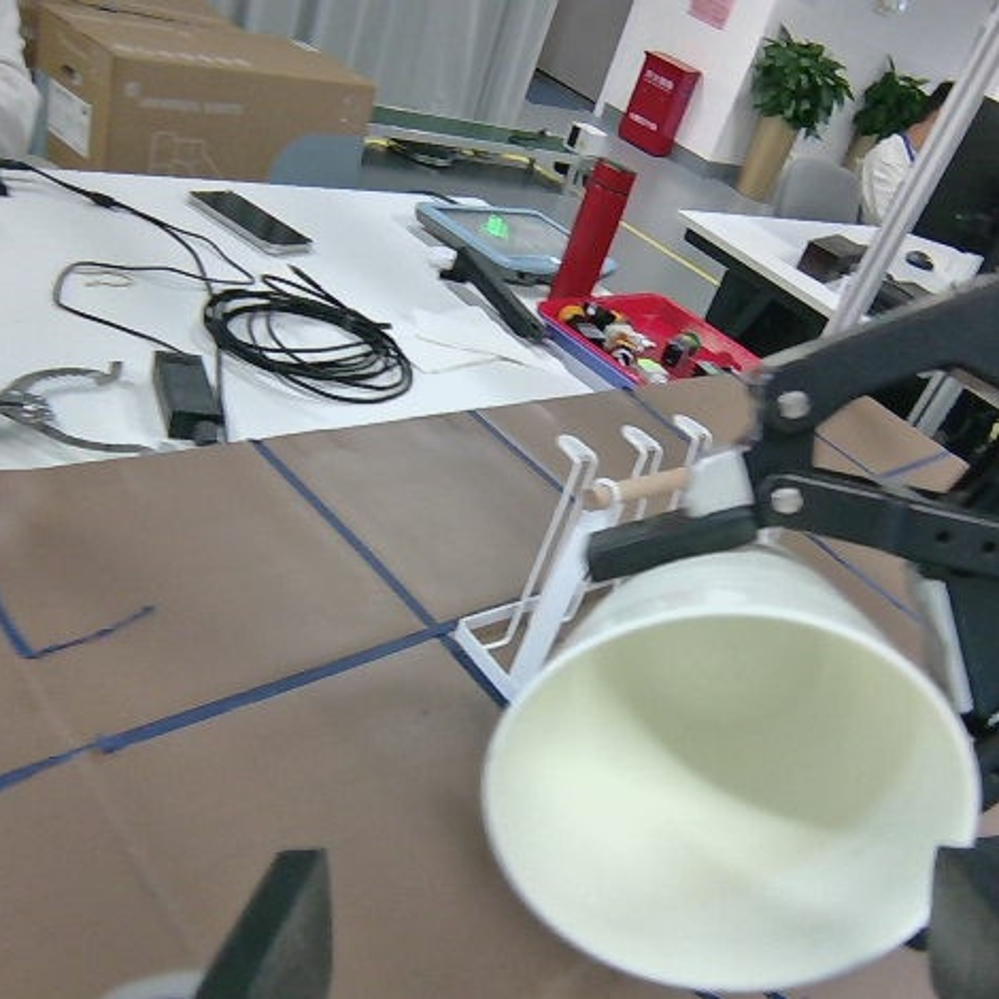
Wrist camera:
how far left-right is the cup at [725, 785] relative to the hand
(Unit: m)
For the cup at [725, 785]: 0.025 metres right.
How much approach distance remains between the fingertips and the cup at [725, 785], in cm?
Close to 7.1 centimetres.
